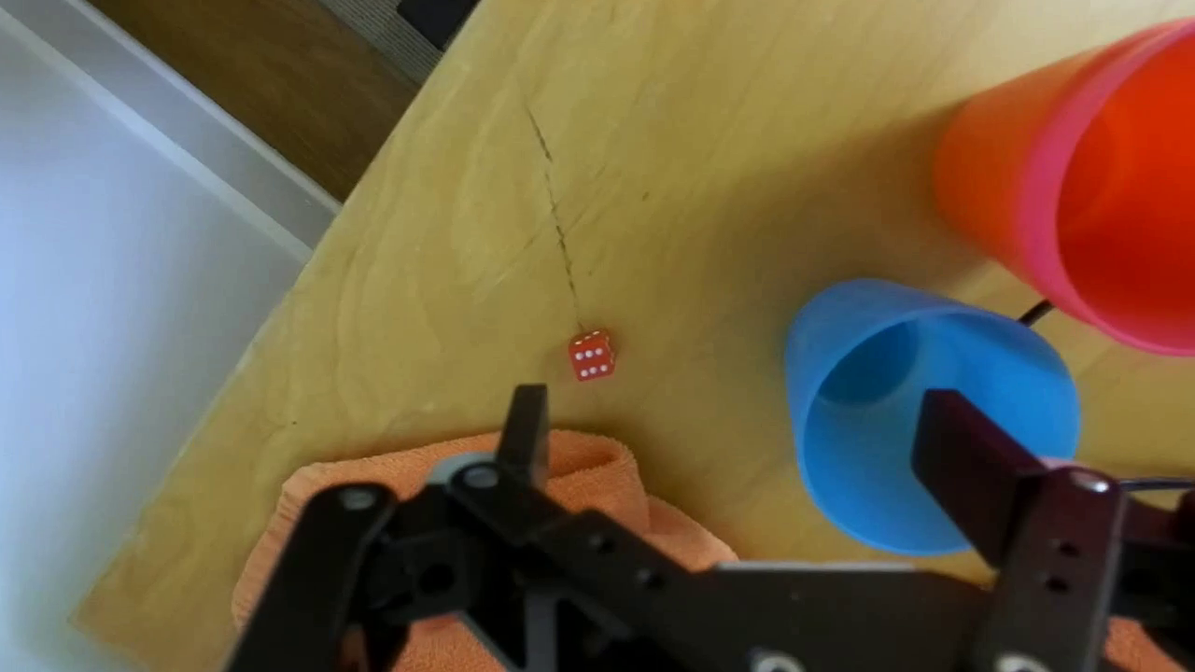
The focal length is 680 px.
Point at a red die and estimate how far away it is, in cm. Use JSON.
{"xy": [592, 357], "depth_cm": 26.7}
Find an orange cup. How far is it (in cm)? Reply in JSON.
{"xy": [979, 176], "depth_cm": 20.1}
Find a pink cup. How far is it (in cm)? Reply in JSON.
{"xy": [1038, 205], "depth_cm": 16.2}
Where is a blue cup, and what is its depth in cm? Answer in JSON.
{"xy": [873, 426], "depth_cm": 26.7}
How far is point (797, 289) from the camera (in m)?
0.269
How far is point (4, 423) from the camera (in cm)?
57.1
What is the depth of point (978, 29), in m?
0.236
